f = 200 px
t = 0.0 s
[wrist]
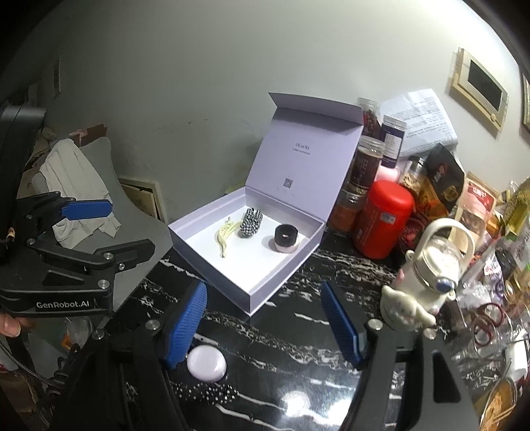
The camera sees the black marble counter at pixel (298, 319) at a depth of 297 mm.
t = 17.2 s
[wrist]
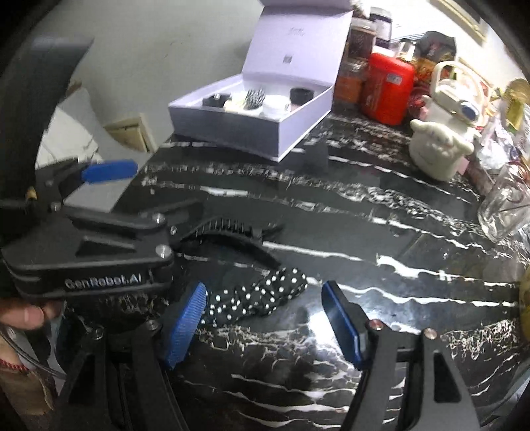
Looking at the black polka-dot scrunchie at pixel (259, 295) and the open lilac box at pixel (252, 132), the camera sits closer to the black polka-dot scrunchie.
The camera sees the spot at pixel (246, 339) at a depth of 139 mm.
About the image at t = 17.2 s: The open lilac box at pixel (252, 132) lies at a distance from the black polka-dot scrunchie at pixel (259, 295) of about 198 mm.
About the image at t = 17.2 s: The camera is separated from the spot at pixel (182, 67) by 494 mm.
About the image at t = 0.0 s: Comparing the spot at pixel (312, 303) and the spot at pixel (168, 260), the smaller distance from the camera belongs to the spot at pixel (312, 303).
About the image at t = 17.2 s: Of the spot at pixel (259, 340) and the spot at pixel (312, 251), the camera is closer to the spot at pixel (259, 340).
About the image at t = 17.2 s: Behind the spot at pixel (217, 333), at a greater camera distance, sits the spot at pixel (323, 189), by 82 mm.
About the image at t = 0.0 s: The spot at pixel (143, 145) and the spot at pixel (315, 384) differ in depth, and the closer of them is the spot at pixel (315, 384).
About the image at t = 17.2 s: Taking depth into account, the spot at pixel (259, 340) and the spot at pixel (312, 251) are 91 mm apart.
